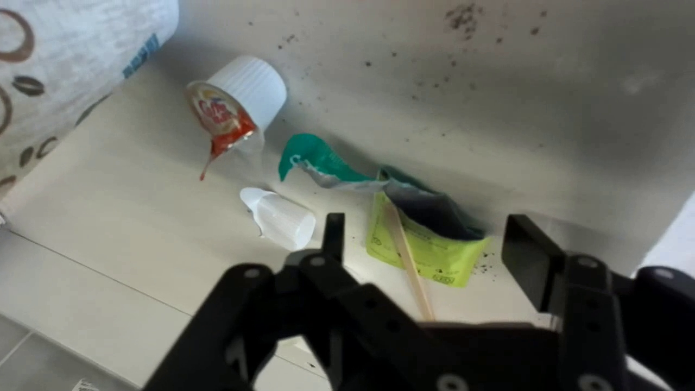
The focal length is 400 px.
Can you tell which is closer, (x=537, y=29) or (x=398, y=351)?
(x=398, y=351)

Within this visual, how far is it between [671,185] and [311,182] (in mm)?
151

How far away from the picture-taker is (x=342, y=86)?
6.24 inches

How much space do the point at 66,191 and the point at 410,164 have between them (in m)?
0.375

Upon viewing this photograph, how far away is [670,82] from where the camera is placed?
110 millimetres

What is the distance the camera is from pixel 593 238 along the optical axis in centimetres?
16.1

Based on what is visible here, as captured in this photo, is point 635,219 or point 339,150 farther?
point 339,150

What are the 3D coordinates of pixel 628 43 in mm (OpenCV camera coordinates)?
(75, -42, 108)

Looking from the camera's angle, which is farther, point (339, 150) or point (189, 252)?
point (189, 252)

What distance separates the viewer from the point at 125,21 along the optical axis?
0.452 feet

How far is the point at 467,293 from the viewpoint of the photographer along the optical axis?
0.228 m

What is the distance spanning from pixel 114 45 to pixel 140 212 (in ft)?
0.814

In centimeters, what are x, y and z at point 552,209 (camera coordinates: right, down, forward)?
(8.0, 0.5, 15.9)

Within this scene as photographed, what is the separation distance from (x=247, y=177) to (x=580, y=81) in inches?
6.93

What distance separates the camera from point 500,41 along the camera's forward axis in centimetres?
12.1

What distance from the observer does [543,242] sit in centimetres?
13.6

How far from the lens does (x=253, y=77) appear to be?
154mm

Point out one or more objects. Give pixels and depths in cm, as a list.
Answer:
- yellow-green torn packet (434, 255): 19.2 cm
- ribbed white creamer cup (253, 86): 15.2 cm
- smaller white container (284, 220): 22.1 cm
- wooden stick (405, 244): 19.4 cm
